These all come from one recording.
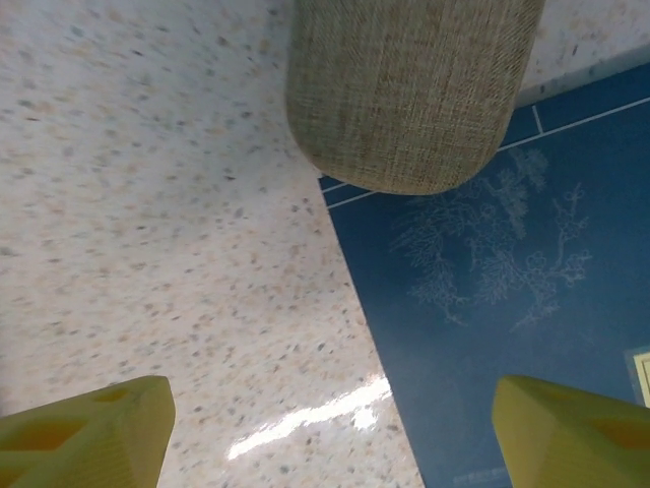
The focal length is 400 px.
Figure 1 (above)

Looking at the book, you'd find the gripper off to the left in this shot.
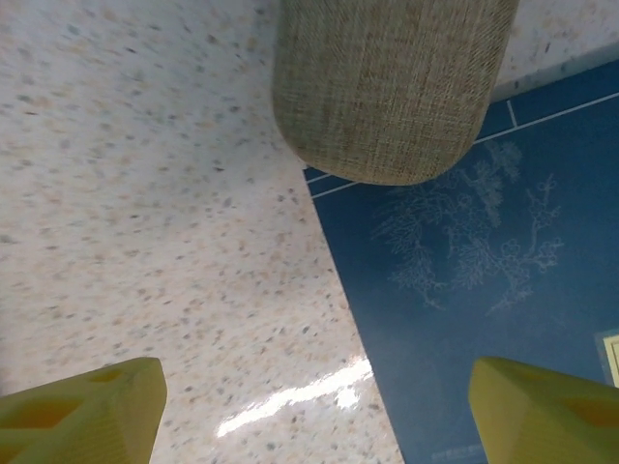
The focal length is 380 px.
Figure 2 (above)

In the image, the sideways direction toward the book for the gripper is right.
